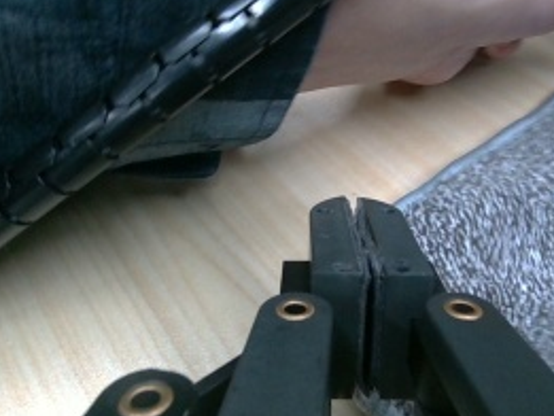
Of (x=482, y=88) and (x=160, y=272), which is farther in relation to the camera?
(x=482, y=88)

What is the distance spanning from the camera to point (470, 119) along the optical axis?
0.170 meters

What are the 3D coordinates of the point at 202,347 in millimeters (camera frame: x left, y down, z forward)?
(19, 37, 123)

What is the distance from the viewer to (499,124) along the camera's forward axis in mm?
168

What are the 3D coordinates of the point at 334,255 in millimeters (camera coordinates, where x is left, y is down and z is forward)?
(-10, 8, 81)

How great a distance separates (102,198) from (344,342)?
4.11 inches

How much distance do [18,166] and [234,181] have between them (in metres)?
0.063

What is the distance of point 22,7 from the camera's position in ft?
0.310

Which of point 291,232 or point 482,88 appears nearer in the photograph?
point 291,232

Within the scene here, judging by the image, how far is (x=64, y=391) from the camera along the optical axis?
4.69 inches

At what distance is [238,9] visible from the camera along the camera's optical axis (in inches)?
3.71

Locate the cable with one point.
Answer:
(126, 100)

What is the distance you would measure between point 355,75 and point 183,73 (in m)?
0.057

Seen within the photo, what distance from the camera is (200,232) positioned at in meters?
0.143

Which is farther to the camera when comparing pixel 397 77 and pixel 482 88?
pixel 482 88

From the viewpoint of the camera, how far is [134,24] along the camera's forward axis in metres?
0.100

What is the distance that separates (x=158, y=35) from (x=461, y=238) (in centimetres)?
10.3

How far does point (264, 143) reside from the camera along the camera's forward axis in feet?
0.537
